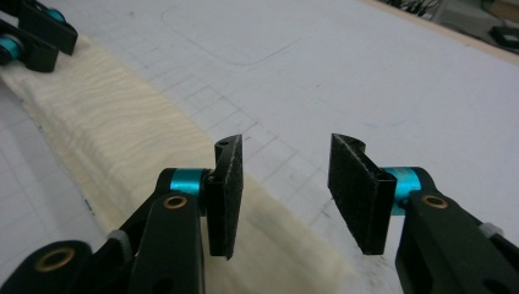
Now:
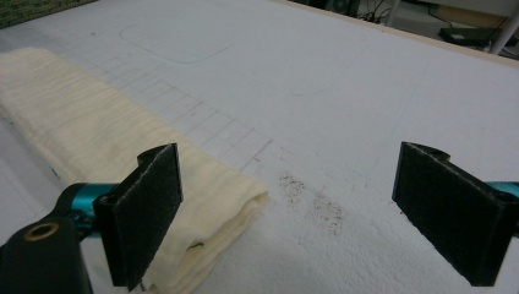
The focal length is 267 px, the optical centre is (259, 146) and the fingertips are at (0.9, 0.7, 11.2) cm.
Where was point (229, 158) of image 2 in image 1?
[294, 207]
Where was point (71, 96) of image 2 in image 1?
[114, 94]
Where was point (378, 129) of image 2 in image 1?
[473, 187]
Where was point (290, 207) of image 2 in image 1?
[370, 291]
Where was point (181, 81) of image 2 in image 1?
[233, 89]
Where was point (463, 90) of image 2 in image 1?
out of view
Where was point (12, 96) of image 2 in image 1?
[48, 92]
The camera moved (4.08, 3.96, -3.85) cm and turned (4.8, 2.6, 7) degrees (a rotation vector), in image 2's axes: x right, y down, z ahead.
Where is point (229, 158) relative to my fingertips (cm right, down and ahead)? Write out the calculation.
Same point in image 1: (294, 207)
Lens distortion: small
With the camera's turn undone = (294, 207) rotated by (-4.8, -2.6, -7) degrees = (291, 226)
Shift in y = 226 - 158 = 68 px
Pixels from centre = 226 - 146 = 80 px
Depth = (focal length * move down - pixels from centre * move ahead) / shift = (267 * 3.96 - 80 * (-3.85)) / 68 = (1057.32 - (-308)) / 68 = 1365.32 / 68 = 20.1 cm
Right of the camera = (x - centre x) * depth / focal length = (229 - 259) * 20.1 / 267 = -2.3 cm
Down from the camera = (y - centre y) * depth / focal length = (158 - 146) * 20.1 / 267 = 0.9 cm
From the fingertips = (right, down, depth) - fingertips = (-2.3, 0.9, 20.1) - (0.9, 0.7, 11.2) = (-3.2, 0.2, 8.9) cm
Between the fingers? no
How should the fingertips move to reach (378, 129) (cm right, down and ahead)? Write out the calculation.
Same point in image 1: (473, 187)
Lens distortion: small
With the camera's turn undone = (473, 187) rotated by (-4.8, -2.6, -7) degrees = (461, 183)
Shift in x = 461 - 378 = 83 px
Pixels from centre = 461 - 259 = 202 px
Depth = (focal length * move right - pixels from centre * move ahead) / shift = (267 * 4.08 - 202 * (-3.85)) / 83 = (1089.36 - (-777.7)) / 83 = 1867.06 / 83 = 22.5 cm
Right of the camera = (x - centre x) * depth / focal length = (378 - 259) * 22.5 / 267 = 10.0 cm
Down from the camera = (y - centre y) * depth / focal length = (129 - 146) * 22.5 / 267 = -1.4 cm
From the fingertips = (right, down, depth) - fingertips = (10.0, -1.4, 22.5) - (0.9, 0.7, 11.2) = (9.1, -2.1, 11.3) cm
Between the fingers? no
